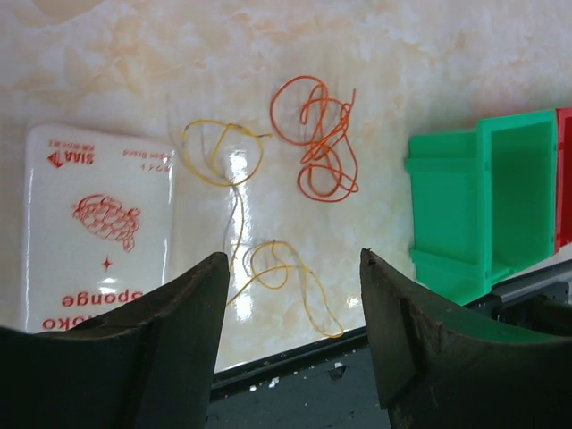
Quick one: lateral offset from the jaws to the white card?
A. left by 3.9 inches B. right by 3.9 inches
A
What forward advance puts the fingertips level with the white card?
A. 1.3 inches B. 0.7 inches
A
